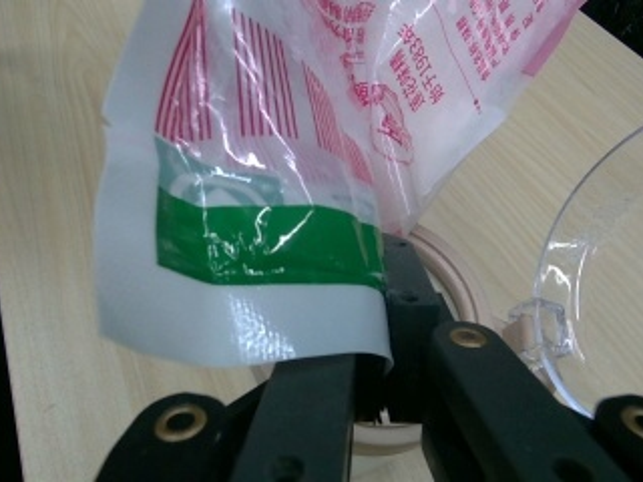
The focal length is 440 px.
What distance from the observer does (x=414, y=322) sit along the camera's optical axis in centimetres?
8.1

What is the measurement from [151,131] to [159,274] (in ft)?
0.091

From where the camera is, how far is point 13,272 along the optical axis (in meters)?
0.224

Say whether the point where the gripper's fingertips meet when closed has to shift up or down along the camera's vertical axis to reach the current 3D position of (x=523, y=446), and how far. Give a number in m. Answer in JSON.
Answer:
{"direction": "down", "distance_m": 0.018}

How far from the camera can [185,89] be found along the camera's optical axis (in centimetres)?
8.4

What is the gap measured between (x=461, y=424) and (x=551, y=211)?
0.935 feet

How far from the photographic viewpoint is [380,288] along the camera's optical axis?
8.5 cm

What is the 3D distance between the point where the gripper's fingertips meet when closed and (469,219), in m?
0.198

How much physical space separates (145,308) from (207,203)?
0.069ft

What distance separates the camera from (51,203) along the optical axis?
0.820 ft

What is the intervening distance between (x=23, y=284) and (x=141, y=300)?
0.623 feet

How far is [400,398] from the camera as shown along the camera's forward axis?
8.1 cm

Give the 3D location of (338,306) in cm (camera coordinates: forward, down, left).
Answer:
(7.8, 1.2, -0.3)

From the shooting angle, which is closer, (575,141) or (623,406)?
(623,406)

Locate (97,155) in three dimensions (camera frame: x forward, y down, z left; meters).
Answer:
(0.274, -0.053, 0.139)

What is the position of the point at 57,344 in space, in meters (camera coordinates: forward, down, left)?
(0.207, 0.049, 0.124)

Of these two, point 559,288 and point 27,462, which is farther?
point 27,462

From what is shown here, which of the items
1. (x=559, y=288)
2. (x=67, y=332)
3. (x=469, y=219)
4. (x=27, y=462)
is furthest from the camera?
(x=469, y=219)

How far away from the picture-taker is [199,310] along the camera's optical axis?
75 millimetres

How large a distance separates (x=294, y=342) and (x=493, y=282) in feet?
0.718

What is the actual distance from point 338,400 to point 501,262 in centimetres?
23.8

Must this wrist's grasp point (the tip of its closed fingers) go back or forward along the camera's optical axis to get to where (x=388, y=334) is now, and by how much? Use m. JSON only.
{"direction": "back", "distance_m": 0.031}

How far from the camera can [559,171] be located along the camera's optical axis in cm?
33.1

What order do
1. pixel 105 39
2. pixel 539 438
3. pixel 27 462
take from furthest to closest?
pixel 105 39 > pixel 27 462 > pixel 539 438

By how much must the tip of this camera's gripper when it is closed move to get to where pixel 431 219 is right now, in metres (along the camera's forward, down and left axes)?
(0.171, -0.020, -0.060)

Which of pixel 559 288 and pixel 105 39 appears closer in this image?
pixel 559 288

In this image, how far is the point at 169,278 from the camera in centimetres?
7.6
